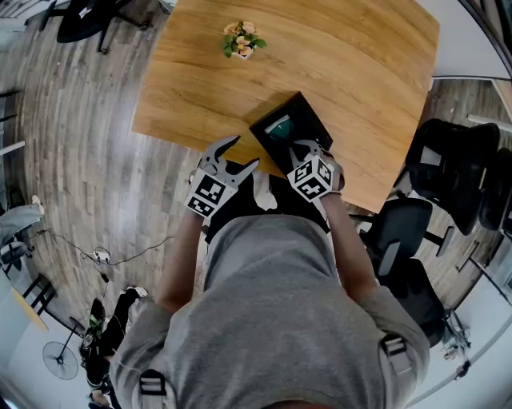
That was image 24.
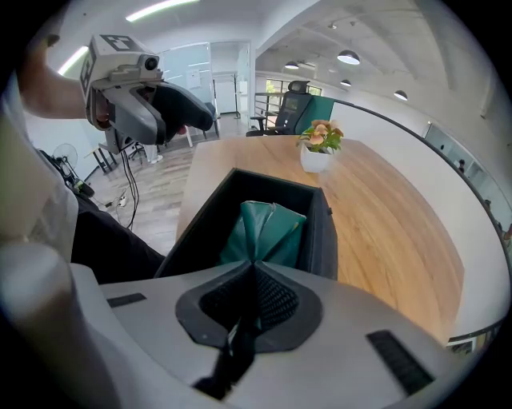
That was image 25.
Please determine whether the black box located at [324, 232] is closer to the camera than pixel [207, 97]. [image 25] Yep
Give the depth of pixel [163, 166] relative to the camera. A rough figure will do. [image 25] 185 cm, roughly.
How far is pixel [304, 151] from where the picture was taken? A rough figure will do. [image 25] Pixel [304, 151] sits about 30 cm away.
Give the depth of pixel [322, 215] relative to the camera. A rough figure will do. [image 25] Estimated at 12 cm.
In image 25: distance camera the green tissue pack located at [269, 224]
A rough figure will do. The green tissue pack located at [269, 224] sits about 13 cm away.
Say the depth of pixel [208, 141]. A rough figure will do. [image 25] It's about 48 cm away.
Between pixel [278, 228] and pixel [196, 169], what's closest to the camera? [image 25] Pixel [278, 228], it seems.
